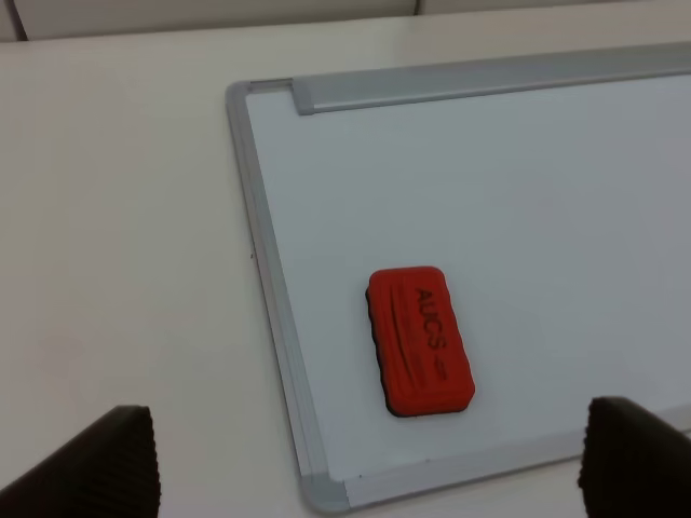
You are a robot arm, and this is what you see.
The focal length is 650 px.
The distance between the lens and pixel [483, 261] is 0.524m.
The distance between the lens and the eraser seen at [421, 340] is 0.443m.
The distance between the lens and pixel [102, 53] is 0.627m.
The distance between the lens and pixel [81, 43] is 0.632m.
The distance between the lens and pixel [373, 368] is 0.457m.
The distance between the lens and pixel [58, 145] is 0.554m.
